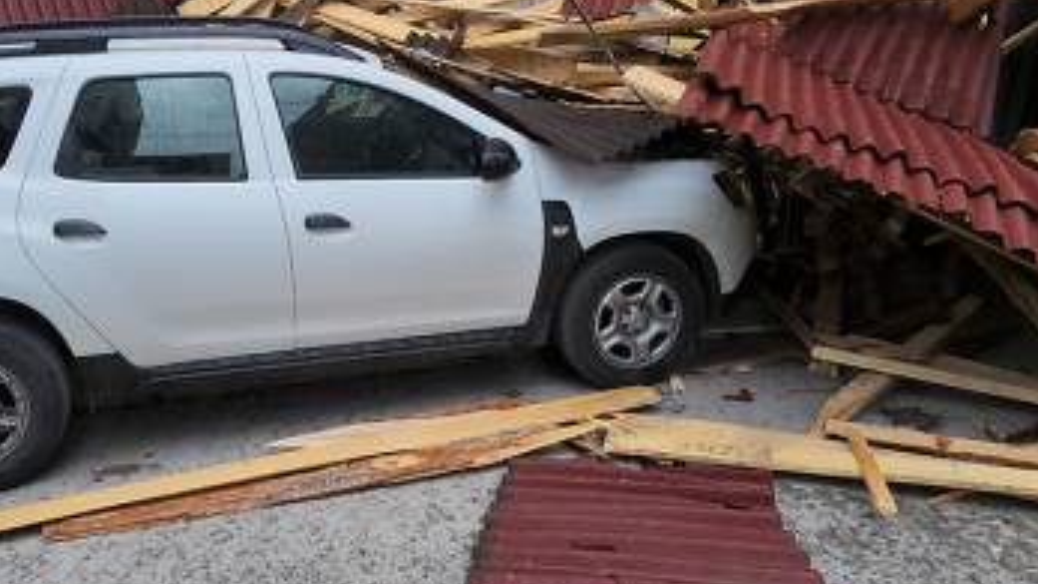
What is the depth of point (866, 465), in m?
4.080
